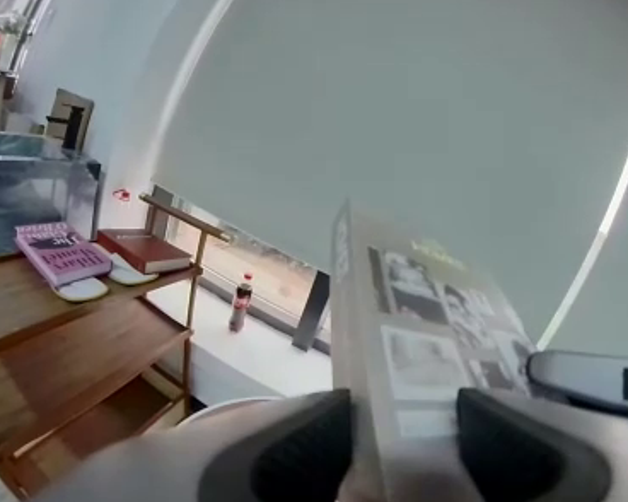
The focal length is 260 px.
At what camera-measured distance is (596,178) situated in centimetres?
49.9

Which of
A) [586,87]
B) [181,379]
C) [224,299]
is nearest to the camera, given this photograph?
[586,87]

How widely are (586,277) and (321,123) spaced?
107.5 centimetres

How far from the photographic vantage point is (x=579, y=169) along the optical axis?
1.721ft

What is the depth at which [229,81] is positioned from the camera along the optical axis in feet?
3.09

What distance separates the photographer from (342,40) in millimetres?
767

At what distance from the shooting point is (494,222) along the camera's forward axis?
667 millimetres

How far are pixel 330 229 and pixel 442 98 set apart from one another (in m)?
0.57

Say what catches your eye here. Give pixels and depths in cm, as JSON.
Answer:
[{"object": "book", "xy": [427, 330], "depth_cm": 11.2}]

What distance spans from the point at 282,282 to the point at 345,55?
930mm

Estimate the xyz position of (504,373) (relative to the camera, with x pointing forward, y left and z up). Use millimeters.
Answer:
(99, -94, -65)

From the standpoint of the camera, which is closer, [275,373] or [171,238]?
[275,373]

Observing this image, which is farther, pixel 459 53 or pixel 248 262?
pixel 248 262

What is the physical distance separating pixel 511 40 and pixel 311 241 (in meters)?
0.99

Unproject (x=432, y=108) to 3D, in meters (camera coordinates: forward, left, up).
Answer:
(0.692, -0.343, 0.461)

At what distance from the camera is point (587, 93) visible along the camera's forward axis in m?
0.47

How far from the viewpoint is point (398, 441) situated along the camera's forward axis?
0.253ft

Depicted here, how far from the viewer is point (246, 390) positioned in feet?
2.75
